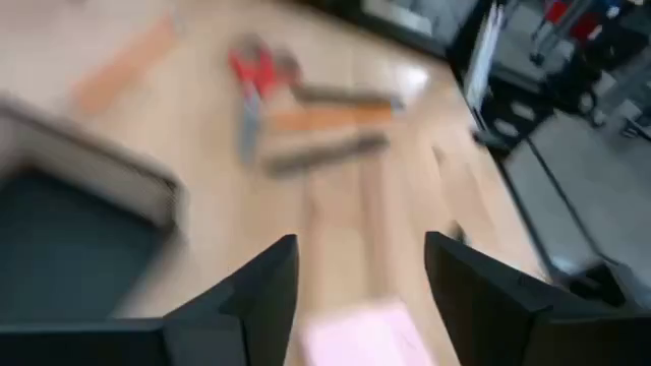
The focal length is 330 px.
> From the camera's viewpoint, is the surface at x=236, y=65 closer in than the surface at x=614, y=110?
yes
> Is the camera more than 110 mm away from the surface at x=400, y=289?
yes
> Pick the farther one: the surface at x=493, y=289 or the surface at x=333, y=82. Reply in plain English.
Ranking the surface at x=493, y=289 and the surface at x=333, y=82 by depth, the farther comes out as the surface at x=333, y=82.
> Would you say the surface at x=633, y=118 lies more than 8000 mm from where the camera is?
no
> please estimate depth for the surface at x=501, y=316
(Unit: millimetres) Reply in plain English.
Along the camera's viewing axis, the surface at x=501, y=316 is 65 mm out.
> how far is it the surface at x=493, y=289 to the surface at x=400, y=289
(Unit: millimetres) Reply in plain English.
Going straight from the surface at x=493, y=289 to the surface at x=400, y=289 covers 171 mm.
